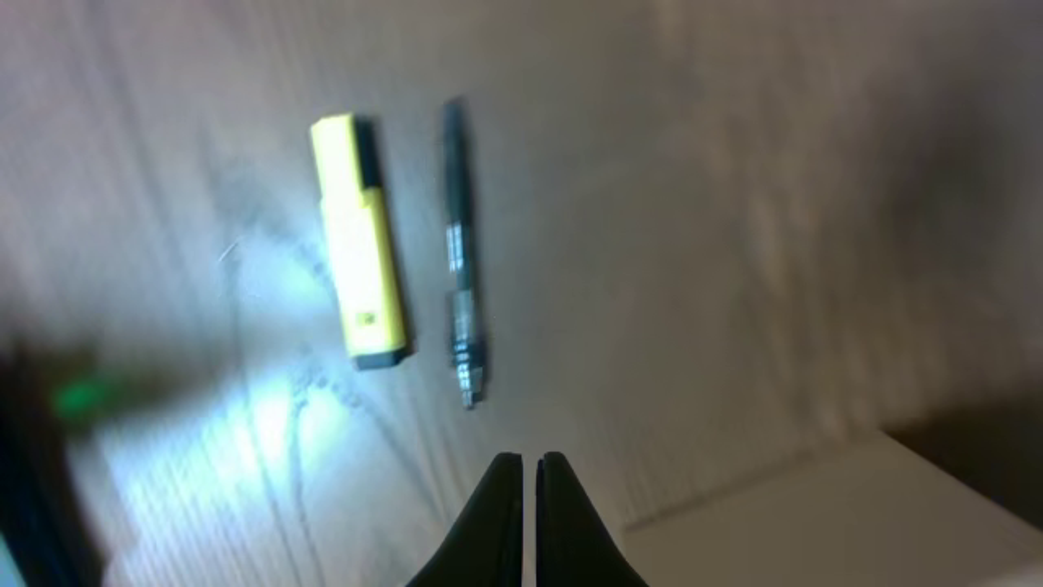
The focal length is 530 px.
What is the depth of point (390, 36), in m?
0.24
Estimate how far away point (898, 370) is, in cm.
24.0
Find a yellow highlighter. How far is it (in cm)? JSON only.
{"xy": [343, 132], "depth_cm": 23.3}
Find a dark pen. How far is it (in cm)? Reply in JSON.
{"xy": [468, 339], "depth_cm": 25.3}
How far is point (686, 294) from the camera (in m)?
0.24
